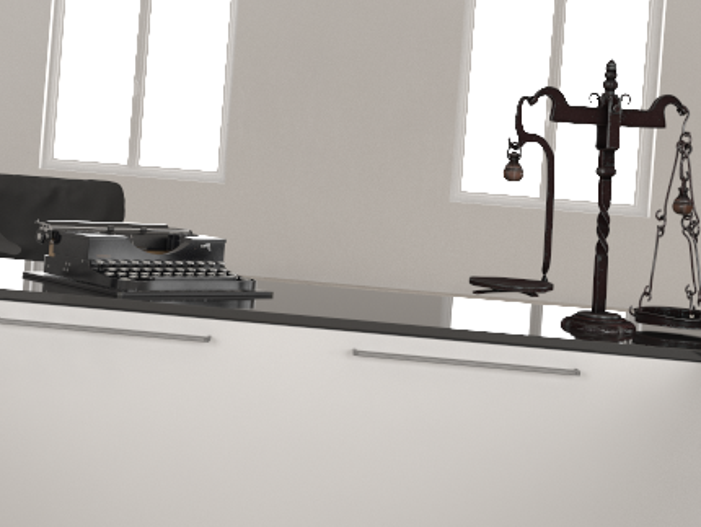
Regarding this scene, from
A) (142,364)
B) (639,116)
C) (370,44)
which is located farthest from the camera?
(370,44)

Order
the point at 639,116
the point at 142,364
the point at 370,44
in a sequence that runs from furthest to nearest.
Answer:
the point at 370,44 → the point at 639,116 → the point at 142,364

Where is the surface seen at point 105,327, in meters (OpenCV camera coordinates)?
(-0.42, 0.11, 2.45)

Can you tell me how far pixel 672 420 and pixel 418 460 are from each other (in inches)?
16.6

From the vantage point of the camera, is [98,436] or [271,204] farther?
[271,204]

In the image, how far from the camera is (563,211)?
13214 mm

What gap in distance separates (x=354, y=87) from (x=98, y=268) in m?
10.7

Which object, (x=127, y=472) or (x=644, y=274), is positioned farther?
(x=644, y=274)

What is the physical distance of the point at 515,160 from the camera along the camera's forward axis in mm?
2547

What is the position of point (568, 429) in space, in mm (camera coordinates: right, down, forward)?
(357, 272, 2461)

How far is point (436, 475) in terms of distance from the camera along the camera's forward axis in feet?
8.09

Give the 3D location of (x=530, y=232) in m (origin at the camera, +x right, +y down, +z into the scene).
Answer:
(1.61, -0.29, 13.23)

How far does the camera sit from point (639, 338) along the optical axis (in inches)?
100

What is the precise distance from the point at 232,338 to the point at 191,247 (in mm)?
352

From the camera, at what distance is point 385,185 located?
1320cm

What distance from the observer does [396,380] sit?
96.7 inches

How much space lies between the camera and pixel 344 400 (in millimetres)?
2458

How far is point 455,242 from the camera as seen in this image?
521 inches

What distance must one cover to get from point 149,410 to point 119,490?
0.48 feet

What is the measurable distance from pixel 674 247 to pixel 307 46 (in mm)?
3746

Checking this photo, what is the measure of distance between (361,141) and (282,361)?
1079 cm

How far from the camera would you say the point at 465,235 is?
13.2 m

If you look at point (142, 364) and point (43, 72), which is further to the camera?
point (43, 72)
